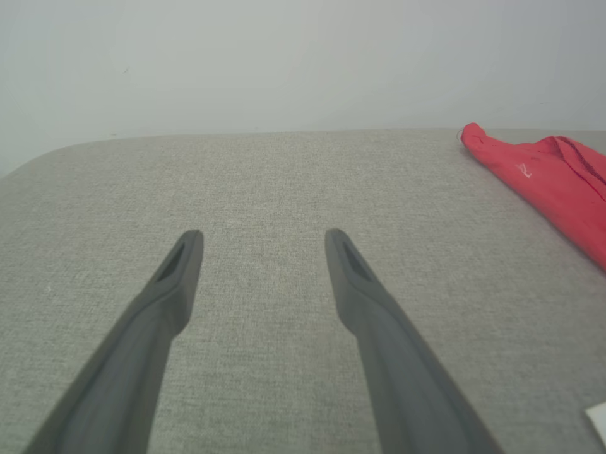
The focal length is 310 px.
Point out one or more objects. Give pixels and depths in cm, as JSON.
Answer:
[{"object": "garment", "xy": [579, 188], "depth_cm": 24.0}, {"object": "pale wall", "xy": [277, 64], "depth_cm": 47.6}]

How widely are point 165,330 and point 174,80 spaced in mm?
530

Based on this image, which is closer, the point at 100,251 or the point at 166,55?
the point at 100,251

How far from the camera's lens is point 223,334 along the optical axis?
0.526 feet

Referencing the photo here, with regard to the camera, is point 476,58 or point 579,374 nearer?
point 579,374

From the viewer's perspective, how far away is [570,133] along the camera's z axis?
36.7cm

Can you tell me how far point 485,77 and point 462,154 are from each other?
281 millimetres

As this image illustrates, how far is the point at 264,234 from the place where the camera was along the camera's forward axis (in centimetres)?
21.6

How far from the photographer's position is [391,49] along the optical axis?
0.467 meters

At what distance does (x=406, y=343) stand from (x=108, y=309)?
0.173 meters

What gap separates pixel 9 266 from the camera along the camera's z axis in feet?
0.652

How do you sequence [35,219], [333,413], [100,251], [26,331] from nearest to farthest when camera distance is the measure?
[333,413] → [26,331] → [100,251] → [35,219]

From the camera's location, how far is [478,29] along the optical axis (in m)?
0.451

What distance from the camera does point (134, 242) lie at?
0.212 meters

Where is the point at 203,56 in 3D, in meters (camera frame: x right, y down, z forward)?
(-0.158, -0.272, 0.466)

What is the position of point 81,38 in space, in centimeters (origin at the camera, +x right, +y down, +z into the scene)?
(-35.3, -30.2, 44.1)

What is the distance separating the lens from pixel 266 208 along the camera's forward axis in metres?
0.240

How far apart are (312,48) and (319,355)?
1.503 ft
